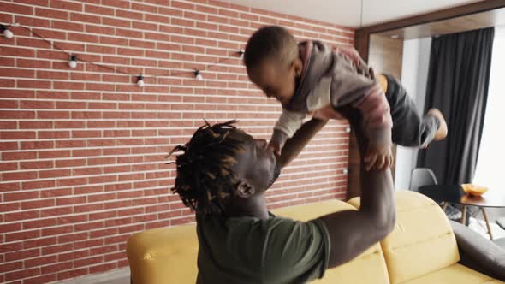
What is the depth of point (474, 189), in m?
3.334
